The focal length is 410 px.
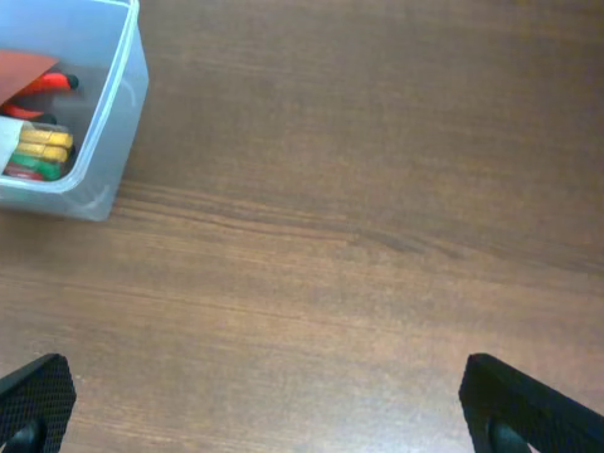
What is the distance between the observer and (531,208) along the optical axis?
416 mm

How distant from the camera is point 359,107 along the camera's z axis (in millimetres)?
428

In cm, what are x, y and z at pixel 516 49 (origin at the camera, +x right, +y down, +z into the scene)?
(24.1, -20.0, 48.3)

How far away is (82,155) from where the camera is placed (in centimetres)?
26.5

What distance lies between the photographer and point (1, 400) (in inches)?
2.61

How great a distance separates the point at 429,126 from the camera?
0.432 meters

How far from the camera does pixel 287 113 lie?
1.359 feet

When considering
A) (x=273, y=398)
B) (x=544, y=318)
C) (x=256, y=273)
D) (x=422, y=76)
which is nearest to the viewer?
(x=273, y=398)

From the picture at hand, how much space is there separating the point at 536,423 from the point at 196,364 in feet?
0.956

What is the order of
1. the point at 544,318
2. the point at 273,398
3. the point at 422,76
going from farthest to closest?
the point at 422,76 > the point at 544,318 > the point at 273,398

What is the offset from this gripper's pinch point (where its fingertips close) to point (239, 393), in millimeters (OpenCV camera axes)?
(-41, 99, 228)

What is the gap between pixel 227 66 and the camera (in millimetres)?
424

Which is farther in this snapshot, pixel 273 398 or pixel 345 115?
pixel 345 115

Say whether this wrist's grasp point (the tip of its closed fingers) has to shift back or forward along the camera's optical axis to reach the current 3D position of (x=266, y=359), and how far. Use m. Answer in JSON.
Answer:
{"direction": "forward", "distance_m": 0.240}

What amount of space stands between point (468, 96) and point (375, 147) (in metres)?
0.126

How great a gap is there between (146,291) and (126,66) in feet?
0.601

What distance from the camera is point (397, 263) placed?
0.378 m

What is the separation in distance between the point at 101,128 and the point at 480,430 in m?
0.284

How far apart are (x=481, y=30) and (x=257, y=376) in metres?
0.450

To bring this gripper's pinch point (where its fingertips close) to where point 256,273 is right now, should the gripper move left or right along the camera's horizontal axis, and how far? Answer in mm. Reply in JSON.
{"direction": "left", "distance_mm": 31}

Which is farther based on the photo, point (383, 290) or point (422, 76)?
point (422, 76)

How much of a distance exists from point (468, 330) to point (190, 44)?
1.285 feet

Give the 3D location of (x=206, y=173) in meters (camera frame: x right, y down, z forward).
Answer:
(-0.091, -0.051, 0.380)

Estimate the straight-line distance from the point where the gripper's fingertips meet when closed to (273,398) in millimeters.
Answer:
254

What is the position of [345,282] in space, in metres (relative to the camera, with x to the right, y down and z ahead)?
(0.037, 0.049, 0.365)

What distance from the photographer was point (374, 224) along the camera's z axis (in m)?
0.387
